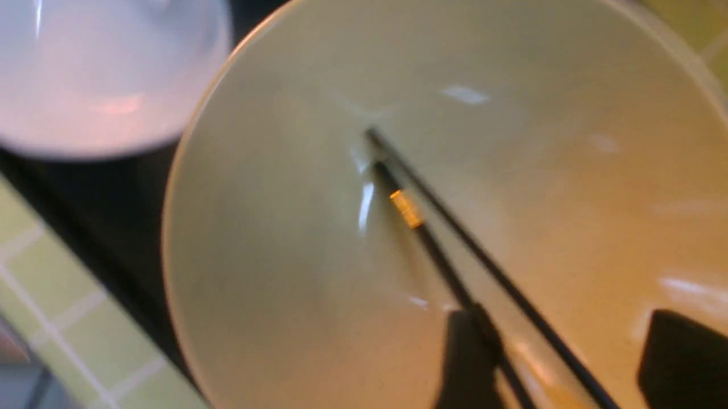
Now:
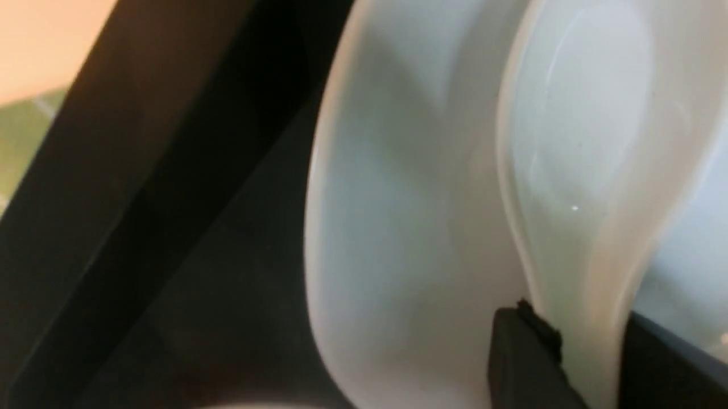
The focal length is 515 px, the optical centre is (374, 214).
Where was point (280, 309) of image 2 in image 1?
out of view
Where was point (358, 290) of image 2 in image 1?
out of view
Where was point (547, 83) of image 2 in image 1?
out of view
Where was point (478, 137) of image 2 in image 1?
out of view
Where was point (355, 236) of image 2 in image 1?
out of view
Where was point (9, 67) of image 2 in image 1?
out of view
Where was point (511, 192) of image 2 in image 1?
out of view
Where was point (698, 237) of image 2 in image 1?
out of view
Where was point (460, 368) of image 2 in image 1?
out of view
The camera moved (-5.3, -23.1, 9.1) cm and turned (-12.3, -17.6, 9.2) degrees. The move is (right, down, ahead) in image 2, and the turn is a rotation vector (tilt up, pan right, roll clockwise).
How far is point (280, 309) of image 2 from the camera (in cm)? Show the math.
Match in image 1: out of view, so can't triangulate
Estimated depth: about 15.5 cm
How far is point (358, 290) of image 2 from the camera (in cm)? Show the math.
Match in image 1: out of view, so can't triangulate
Estimated depth: about 13.2 cm
